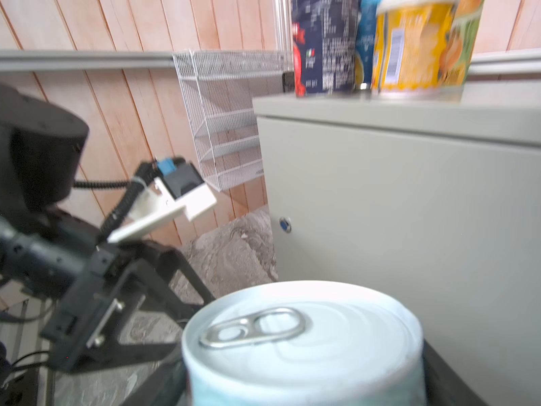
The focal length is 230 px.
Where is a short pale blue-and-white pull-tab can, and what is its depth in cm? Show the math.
Pixel: (298, 343)
Endpoints: (181, 343), (423, 343)
Apparent size = 423 - 181 = 242 px
Physical size ~ 7.8 cm
Depth = focal length * physical size / apparent size = 230 * 7.8 / 242 = 7.4 cm
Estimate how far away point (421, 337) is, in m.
0.077
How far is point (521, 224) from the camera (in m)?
0.152
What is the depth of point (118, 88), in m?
0.505
